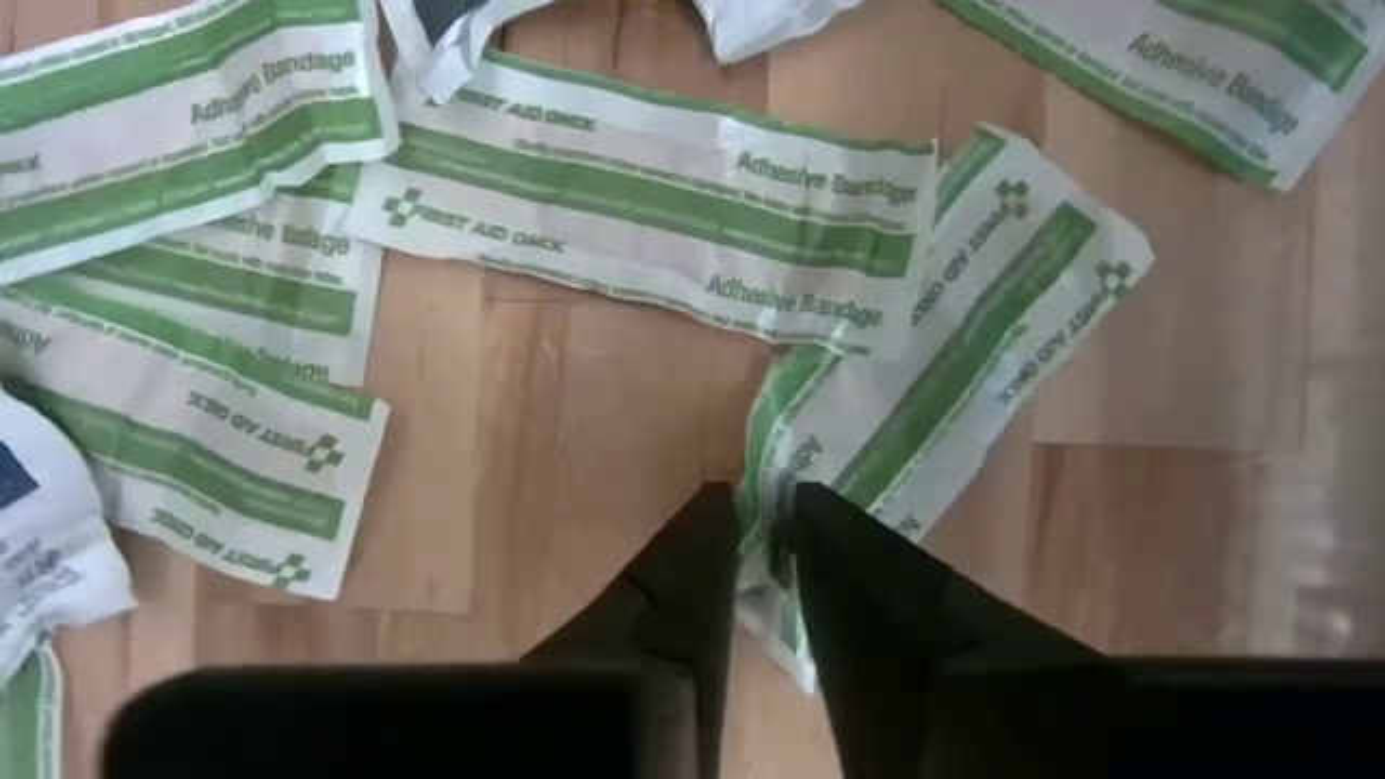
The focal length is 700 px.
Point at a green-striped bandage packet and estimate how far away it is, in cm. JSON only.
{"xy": [632, 193], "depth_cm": 10.9}
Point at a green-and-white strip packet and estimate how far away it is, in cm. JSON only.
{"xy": [228, 444], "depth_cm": 11.0}
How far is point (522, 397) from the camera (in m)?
0.111
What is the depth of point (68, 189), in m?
0.108
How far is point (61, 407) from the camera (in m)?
0.109
